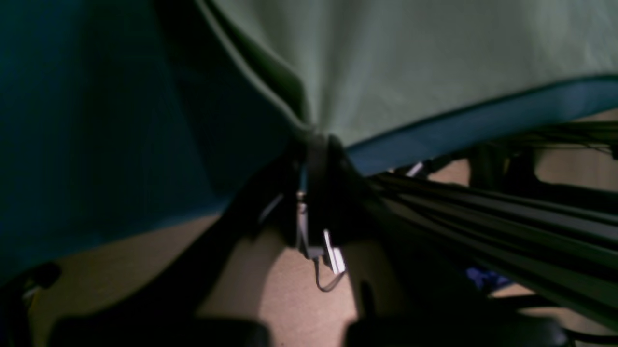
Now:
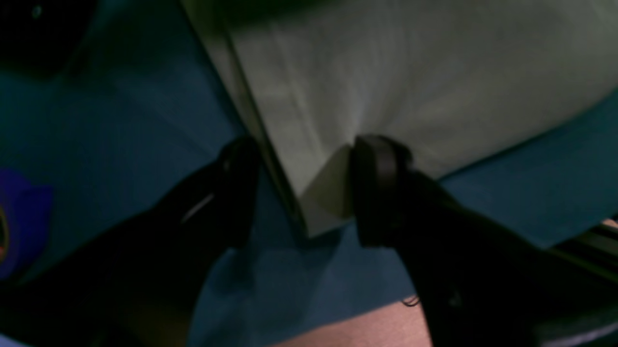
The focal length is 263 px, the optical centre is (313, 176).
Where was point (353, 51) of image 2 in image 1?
out of view
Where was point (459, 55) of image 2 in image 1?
out of view
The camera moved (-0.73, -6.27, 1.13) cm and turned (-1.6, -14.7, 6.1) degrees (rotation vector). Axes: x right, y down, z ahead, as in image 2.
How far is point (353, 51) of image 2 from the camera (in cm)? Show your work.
In image 1: out of view, so can't triangulate
Estimated depth ≈ 11.1 cm
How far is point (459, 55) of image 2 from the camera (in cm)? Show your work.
In image 1: out of view, so can't triangulate
Estimated depth ≈ 11.5 cm
